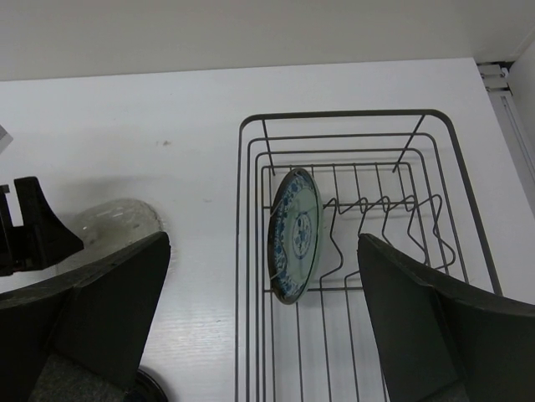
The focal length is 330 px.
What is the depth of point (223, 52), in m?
0.53
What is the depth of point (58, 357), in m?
0.07
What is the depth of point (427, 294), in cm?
8.1
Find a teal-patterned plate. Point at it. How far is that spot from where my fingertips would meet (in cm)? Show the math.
Where the fingertips would meet: at (261, 240), depth ~ 14.9 cm
Teal-patterned plate: at (294, 234), depth ~ 38.4 cm
Ahead = object depth - fingertip depth = 38.4 - 14.9 = 23.5 cm
Right of the fingertips ~ 2.9 cm
Down from the fingertips ~ 2.3 cm
Total distance = sqrt(ahead**2 + right**2 + down**2) = sqrt(23.5**2 + 2.9**2 + 2.3**2) = 23.8 cm
